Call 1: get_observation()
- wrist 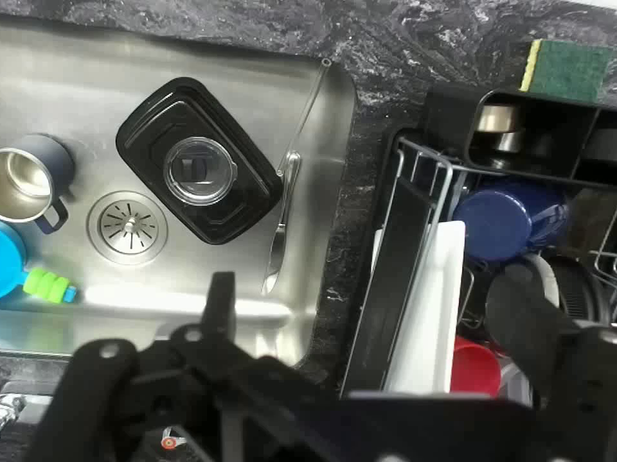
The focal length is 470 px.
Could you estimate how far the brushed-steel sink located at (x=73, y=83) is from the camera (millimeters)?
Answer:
594 millimetres, roughly.
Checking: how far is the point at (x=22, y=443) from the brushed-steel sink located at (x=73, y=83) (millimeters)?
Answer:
Estimated: 481 millimetres.
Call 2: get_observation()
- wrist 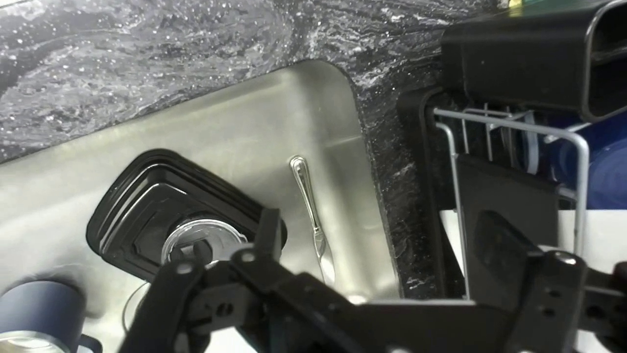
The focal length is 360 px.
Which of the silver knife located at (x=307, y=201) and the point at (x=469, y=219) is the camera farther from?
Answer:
The silver knife located at (x=307, y=201), I'd say.
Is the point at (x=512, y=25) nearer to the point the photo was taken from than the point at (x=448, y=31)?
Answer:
Yes.
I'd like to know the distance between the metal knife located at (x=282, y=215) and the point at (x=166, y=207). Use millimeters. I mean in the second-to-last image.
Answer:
Around 166 millimetres.
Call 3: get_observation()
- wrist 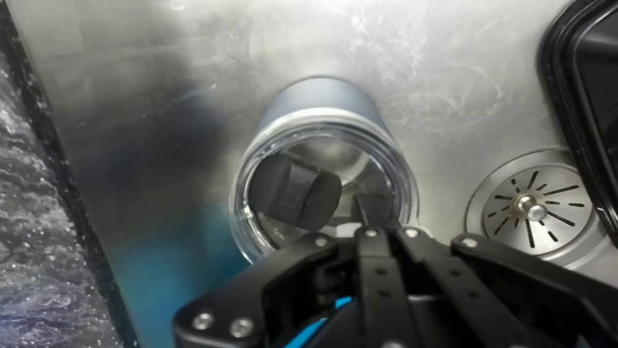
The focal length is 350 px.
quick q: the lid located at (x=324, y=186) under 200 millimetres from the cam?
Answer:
Yes.
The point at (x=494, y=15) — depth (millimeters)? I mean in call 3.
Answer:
The depth is 229 millimetres.
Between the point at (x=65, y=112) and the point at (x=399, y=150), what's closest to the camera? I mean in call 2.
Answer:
The point at (x=65, y=112) is closer to the camera.
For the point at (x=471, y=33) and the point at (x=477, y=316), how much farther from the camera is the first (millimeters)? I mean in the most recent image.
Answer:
The point at (x=471, y=33) sits 156 millimetres further back.
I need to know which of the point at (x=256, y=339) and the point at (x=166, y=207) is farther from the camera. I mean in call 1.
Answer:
That would be the point at (x=256, y=339).
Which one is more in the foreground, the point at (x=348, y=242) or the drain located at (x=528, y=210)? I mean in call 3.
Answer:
It looks like the point at (x=348, y=242) is nearer.
